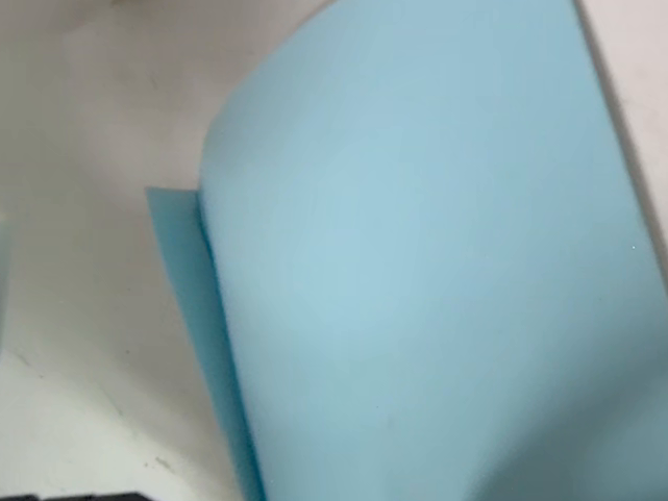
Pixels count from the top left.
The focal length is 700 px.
1. Camera-to-pixel 665,392 range?
Options: 196 mm | 130 mm | 86 mm | 57 mm
86 mm
2. Could you check if pixel 394,247 is closer to the camera than 50 mm?
Options: No | Yes
No
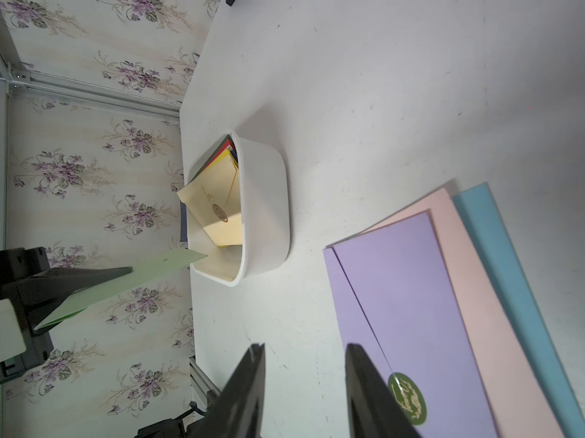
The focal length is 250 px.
3. Camera-to-pixel 431,122 range?
Options: 156 mm | 688 mm | 420 mm | 256 mm
156 mm
4. Could you check if pixel 431,321 is closer to the camera than 250 mm?
Options: No | Yes
Yes
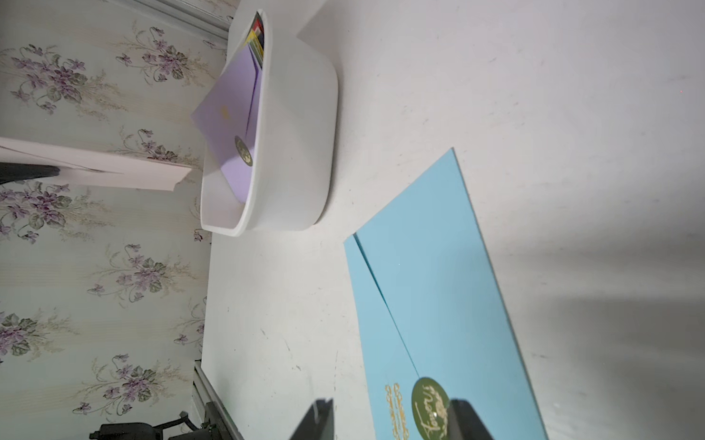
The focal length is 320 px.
5. Camera-to-pixel 468,234 range?
Options: 146 mm | 290 mm
146 mm
6. Could you check if pixel 257,407 is closer to the camera than 200 mm?
Options: No | Yes
No
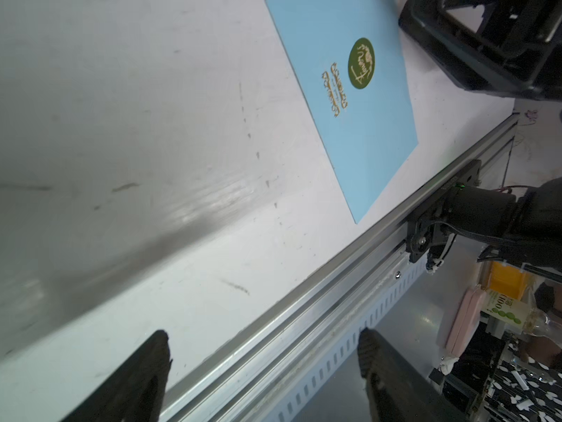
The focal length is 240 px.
7. Camera-to-pixel 233,24 range?
Options: 34 mm | 19 mm | 61 mm | 111 mm
111 mm
8. Could you check if pixel 296,104 is closer to the camera than 90 mm?
Options: No | Yes
No
